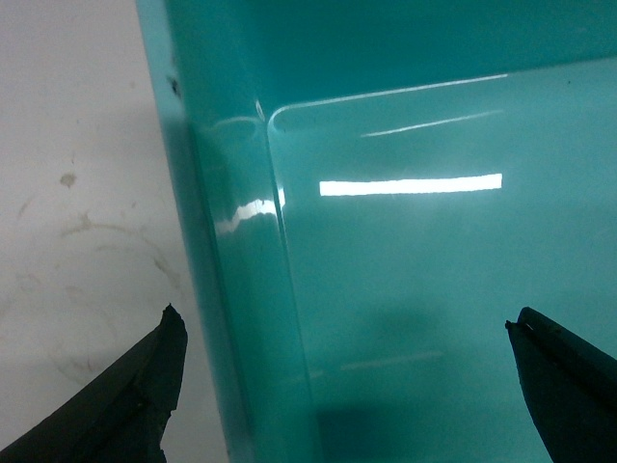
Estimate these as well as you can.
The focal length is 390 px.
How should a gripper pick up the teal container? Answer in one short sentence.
Pinch one of its side walls at the rim and lift gently, keeping it level.
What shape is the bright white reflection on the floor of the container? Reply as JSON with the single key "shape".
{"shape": "thin rectangle"}
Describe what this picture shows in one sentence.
A close view from above of a shiny, empty-looking teal container on a smudged white surface, with two dark gripper fingers at the bottom corners.
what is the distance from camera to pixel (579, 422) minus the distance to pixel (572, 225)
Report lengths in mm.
About -82mm.
